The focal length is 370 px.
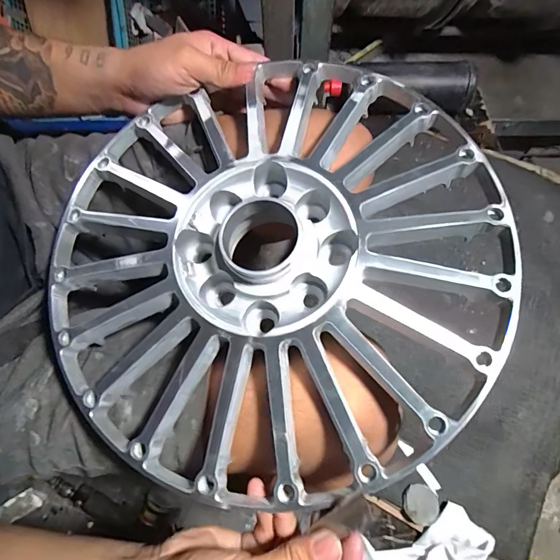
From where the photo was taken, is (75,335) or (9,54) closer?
(75,335)

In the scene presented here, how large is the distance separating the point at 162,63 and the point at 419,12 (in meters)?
0.660

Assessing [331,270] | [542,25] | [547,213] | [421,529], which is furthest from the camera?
[542,25]

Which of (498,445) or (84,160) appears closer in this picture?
(84,160)

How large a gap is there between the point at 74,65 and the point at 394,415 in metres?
0.407

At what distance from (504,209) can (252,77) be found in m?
0.237

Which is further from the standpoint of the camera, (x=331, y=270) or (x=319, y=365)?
(x=331, y=270)

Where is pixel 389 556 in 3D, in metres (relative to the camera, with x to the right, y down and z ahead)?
(0.147, 0.370, 0.493)

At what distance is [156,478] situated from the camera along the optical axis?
25.4 cm

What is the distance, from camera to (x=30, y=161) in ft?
1.259

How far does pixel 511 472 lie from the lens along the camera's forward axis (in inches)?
20.79

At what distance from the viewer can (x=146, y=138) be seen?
355mm

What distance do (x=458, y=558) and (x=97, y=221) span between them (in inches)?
23.25

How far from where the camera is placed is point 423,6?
2.301 ft

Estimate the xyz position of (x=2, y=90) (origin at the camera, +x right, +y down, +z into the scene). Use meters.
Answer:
(-0.260, -0.177, 0.345)

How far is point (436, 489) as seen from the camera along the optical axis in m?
0.510

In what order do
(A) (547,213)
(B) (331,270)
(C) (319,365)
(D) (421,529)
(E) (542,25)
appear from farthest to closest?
1. (E) (542,25)
2. (A) (547,213)
3. (D) (421,529)
4. (B) (331,270)
5. (C) (319,365)

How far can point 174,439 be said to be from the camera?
0.285 m

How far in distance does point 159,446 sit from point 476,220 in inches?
11.20

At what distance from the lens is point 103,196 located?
36.6cm

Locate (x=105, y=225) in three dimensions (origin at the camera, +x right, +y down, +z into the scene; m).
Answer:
(-0.151, -0.047, 0.319)

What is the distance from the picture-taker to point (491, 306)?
274 millimetres

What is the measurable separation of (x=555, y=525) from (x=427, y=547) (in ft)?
1.187
